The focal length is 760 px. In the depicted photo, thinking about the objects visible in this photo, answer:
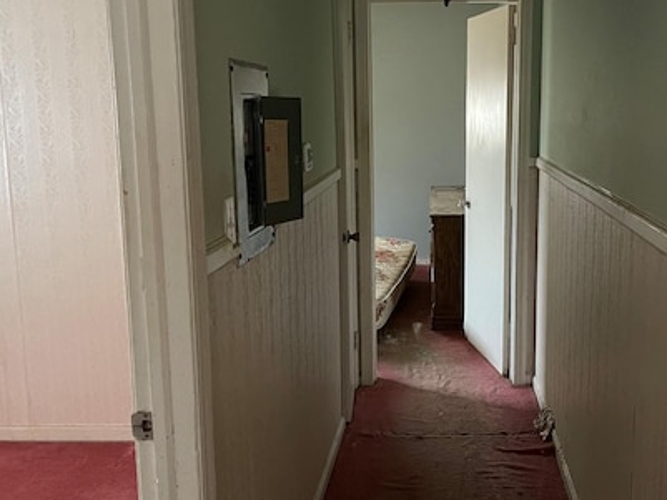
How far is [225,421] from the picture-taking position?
1687mm

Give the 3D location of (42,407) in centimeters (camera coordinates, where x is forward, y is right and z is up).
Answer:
(347, -126, -69)

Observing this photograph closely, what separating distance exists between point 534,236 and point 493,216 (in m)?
0.33

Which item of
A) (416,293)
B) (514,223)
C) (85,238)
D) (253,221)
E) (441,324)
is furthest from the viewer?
(416,293)

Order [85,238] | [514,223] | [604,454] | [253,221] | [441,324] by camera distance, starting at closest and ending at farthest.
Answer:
[253,221], [604,454], [85,238], [514,223], [441,324]

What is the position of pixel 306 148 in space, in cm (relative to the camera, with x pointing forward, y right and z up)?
(265, -9, 35)

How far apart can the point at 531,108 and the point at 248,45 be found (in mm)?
2245

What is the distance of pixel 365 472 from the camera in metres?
3.13

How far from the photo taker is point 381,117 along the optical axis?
21.7 ft

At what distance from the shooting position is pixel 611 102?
2096mm

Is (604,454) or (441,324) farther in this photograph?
(441,324)

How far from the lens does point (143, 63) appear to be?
1.36m

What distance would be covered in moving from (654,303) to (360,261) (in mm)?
2420

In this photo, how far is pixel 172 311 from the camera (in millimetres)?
1446

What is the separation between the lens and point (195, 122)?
144 cm

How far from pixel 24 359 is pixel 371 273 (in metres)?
1.69

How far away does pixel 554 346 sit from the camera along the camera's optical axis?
10.6 ft

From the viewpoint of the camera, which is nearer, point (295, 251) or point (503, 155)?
point (295, 251)

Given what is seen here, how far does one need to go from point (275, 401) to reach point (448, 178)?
4715 millimetres

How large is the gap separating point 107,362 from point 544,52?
8.11ft

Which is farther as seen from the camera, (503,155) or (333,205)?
(503,155)

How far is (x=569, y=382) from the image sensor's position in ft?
9.37

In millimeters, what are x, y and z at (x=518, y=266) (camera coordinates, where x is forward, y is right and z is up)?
(3924, 974, -88)
